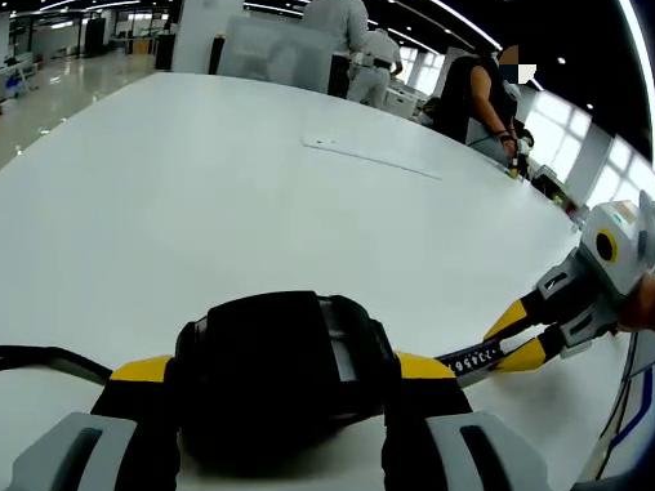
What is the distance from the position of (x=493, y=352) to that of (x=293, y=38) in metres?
1.143

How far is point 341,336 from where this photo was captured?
8.2 cm

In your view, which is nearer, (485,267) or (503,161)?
(485,267)

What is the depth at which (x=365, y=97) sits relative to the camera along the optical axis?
96.57 inches

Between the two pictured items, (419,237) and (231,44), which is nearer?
(419,237)

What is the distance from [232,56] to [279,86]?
0.246 m

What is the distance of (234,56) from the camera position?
0.813 meters

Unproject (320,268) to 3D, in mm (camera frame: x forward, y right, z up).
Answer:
(223, -6, -19)

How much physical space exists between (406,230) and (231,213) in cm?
20.1

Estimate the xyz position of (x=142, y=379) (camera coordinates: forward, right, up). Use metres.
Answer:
(0.071, -0.063, -0.049)

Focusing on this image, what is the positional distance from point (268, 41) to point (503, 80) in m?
1.243

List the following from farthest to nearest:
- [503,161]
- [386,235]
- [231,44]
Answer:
[503,161] > [231,44] > [386,235]

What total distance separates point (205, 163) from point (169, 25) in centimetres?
543.2

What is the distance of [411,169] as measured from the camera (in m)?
0.513

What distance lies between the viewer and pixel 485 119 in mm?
1105

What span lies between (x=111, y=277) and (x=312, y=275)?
15.3 centimetres

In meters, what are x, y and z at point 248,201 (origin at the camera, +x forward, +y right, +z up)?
(0.262, -0.079, 0.044)

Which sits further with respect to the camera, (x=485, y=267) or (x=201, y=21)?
(x=201, y=21)

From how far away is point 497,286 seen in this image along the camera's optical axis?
296mm

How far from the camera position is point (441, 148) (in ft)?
2.738

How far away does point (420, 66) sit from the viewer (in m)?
5.100

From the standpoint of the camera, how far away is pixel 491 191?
2.186ft

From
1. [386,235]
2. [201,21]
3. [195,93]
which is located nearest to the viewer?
[386,235]
